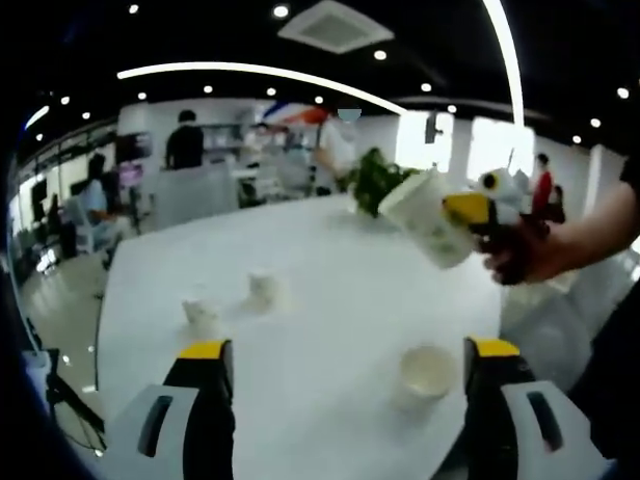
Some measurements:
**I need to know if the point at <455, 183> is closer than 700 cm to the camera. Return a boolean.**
True

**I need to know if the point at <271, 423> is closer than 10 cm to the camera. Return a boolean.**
False

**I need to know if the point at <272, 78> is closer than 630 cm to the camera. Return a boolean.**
True

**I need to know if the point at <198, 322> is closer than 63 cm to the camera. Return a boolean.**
True

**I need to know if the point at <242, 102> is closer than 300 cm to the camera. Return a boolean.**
False

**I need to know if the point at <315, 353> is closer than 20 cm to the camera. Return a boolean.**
False

